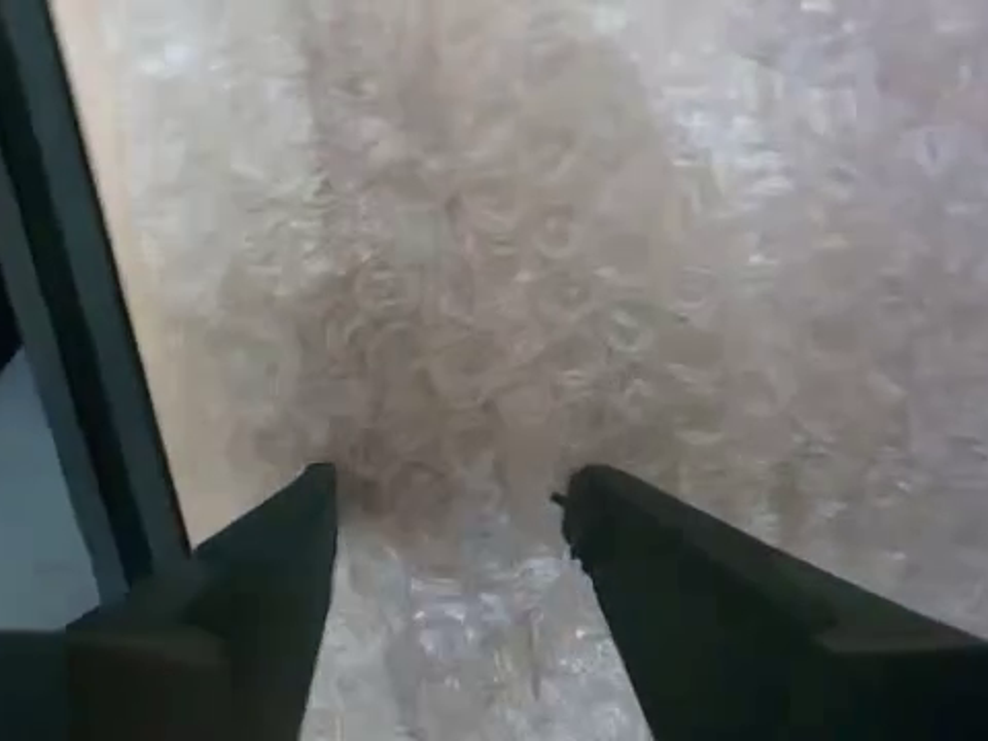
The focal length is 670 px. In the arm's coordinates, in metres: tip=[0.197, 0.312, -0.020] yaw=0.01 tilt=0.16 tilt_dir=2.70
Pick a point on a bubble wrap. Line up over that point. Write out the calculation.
Bubble wrap: pixel (562, 268)
Going straight down, the gripper lands at: (460, 486)
Gap right in the picture ≈ 0.013 m
Gap up in the picture ≈ 0.037 m
Picture right, in the arm's axes = (cos(yaw), sin(yaw)) = (cos(0.01), sin(0.01)) = (1.000, 0.010)
Picture up, in the arm's axes = (-sin(yaw), cos(yaw)) = (-0.010, 1.000)
Move = gap right × picture right + gap up × picture up = 0.013 × (1.000, 0.010) + 0.037 × (-0.010, 1.000) = (0.013, 0.037) m
Goal = tip + move = (0.197, 0.312) + (0.013, 0.037) = (0.210, 0.349) m
Length of the move = √(0.013² + 0.037²) = 0.039 m
Lined up to begin with (within 0.02 m)? 0.039 ≥ 0.02, so no
